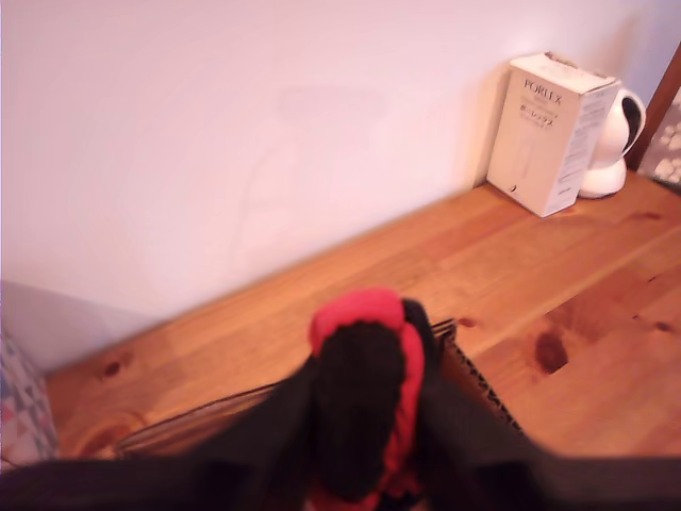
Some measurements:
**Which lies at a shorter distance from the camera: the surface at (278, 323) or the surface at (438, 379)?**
The surface at (438, 379) is nearer the lens.

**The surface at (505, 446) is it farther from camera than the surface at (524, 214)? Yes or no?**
no

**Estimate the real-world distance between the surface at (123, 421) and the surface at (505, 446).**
Straight line: 38.1 cm.

